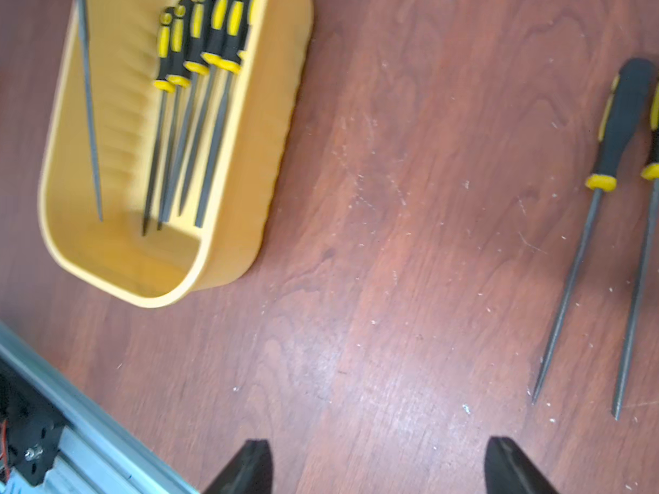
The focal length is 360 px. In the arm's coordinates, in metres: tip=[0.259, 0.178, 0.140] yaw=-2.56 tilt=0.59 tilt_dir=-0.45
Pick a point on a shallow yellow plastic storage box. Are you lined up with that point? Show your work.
Shallow yellow plastic storage box: at (172, 262)
Where the gripper would land: (454, 354)
Error right in the image ≈ -0.222 m
Error up in the image ≈ 0.052 m
Image right, in the arm's axes = (cos(yaw), sin(yaw)) = (cos(-2.56), sin(-2.56)) = (-0.836, -0.549)
Image up, in the arm's axes = (-sin(yaw), cos(yaw)) = (0.549, -0.836)
Move = error right × image right + error up × image up = -0.222 × (-0.836, -0.549) + 0.052 × (0.549, -0.836) = (0.214, 0.078) m
New position = tip + move = (0.259, 0.178) + (0.214, 0.078) = (0.473, 0.256) m
Distance to move = √(0.214² + 0.078²) = 0.228 m
Lined up (within 0.02 m)? 0.228 ≥ 0.02, so no
